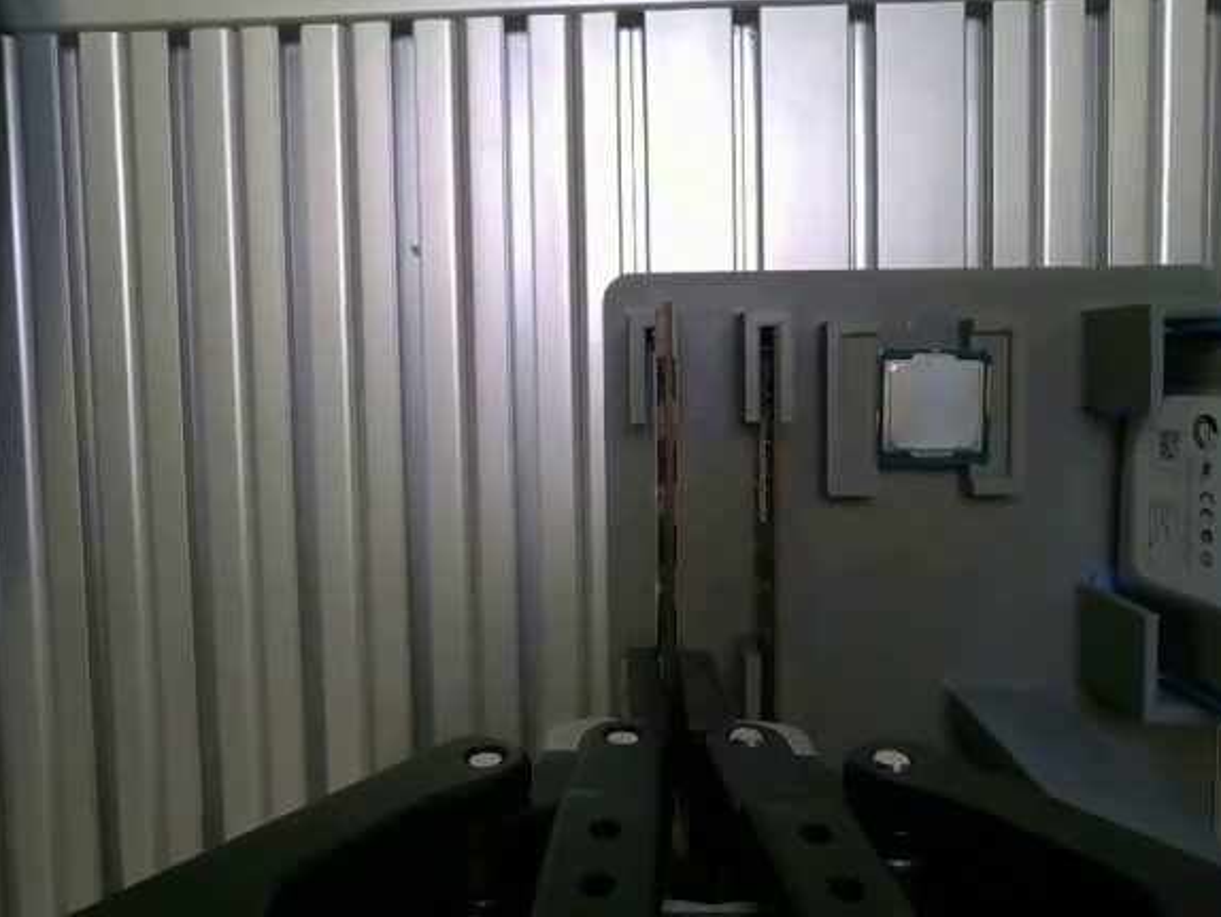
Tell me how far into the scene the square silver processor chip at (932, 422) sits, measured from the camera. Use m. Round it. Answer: 0.27 m
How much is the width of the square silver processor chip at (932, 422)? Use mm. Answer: 34 mm
